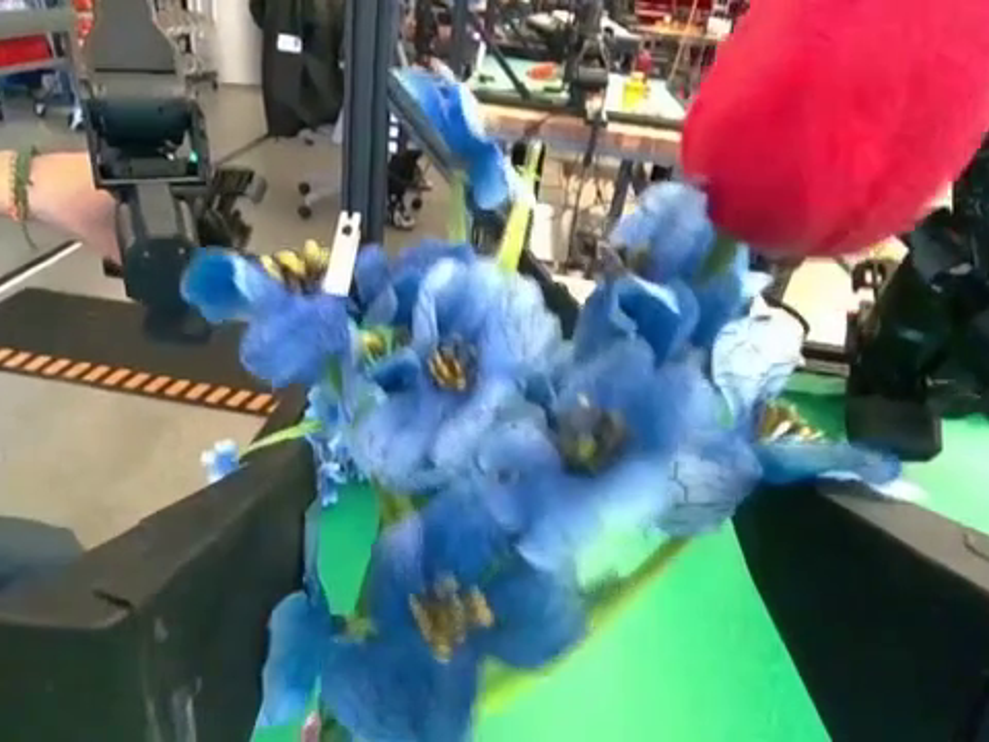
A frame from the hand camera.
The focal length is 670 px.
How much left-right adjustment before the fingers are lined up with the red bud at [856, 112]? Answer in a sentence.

Taken left-right from the claw, the red bud at [856, 112] is located 0.038 m to the right.

